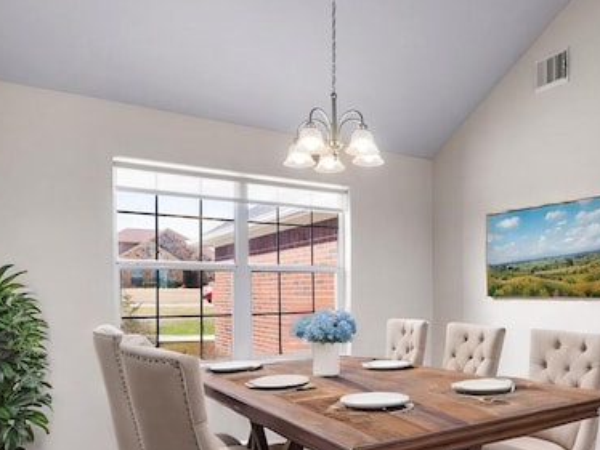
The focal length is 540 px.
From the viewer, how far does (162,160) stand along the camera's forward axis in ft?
13.2

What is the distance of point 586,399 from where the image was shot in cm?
194

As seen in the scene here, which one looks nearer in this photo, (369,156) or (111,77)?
(369,156)

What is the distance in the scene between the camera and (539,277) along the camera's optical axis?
4.08 meters

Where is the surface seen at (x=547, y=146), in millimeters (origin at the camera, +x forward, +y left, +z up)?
(4138, -1921, 600)

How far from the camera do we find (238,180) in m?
4.40

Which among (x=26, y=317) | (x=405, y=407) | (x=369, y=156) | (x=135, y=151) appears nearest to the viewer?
(x=405, y=407)

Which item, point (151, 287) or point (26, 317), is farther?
point (151, 287)

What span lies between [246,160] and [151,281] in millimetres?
1178

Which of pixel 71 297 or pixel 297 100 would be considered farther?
pixel 297 100

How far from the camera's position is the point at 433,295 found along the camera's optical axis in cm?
517

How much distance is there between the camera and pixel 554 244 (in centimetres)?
400

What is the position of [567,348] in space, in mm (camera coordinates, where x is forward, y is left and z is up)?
(2513, -1307, -603)

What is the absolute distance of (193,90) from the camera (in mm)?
3958

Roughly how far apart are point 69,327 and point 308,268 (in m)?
1.93

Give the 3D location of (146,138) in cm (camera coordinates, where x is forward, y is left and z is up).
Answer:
(397, 107, 59)

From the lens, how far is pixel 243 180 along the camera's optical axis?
14.5 ft

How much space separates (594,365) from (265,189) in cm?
288

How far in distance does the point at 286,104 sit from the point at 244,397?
265 cm

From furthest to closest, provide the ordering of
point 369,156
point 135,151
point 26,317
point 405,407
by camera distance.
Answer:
point 135,151
point 26,317
point 369,156
point 405,407

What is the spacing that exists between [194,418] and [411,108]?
3753 mm

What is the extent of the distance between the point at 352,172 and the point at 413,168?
73 cm

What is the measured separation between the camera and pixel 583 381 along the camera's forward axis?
93.1 inches
